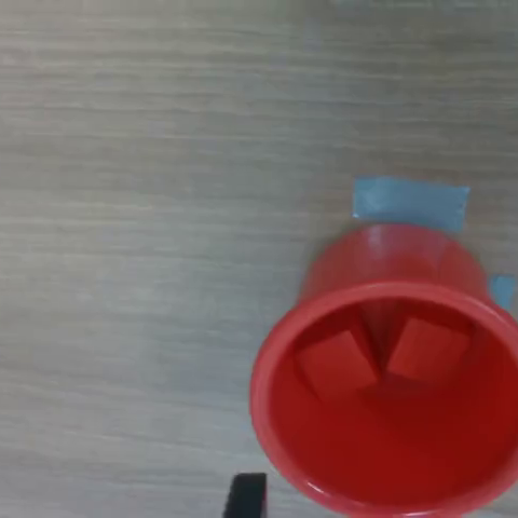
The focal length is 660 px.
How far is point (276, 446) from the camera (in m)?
0.219
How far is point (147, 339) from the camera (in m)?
0.297
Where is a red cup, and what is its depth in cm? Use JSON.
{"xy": [400, 393], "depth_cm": 28.2}
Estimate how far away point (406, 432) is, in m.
0.262
